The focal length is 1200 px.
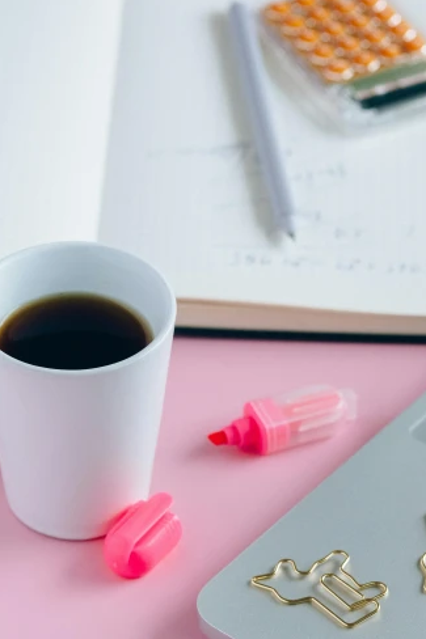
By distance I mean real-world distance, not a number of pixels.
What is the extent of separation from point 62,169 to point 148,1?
8.8 inches

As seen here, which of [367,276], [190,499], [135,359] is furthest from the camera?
[367,276]

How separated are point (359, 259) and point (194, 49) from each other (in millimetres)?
243

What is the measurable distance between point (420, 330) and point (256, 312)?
95 mm

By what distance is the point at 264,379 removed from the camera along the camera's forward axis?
2.18 ft

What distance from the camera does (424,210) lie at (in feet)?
2.50

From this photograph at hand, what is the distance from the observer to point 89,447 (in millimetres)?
523

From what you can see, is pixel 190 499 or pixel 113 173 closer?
pixel 190 499

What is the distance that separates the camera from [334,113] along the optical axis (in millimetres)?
822

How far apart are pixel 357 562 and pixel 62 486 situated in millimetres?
137

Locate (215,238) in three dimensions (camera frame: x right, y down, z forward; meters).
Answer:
(0.00, -0.05, 0.72)

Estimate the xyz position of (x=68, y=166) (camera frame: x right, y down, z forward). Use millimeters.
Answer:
(-90, -95, 747)

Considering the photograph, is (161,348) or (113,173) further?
(113,173)

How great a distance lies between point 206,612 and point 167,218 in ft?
0.96

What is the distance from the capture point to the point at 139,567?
549 millimetres

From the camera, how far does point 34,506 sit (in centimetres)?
56

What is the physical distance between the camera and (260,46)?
2.89 ft

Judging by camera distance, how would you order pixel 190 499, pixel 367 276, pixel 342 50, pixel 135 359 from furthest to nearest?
pixel 342 50
pixel 367 276
pixel 190 499
pixel 135 359

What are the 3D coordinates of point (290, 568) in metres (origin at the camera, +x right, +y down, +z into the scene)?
(0.03, 0.11, 0.53)

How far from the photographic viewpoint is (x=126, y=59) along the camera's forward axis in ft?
2.80

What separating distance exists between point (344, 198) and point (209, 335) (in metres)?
0.14

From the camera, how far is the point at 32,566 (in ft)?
1.83
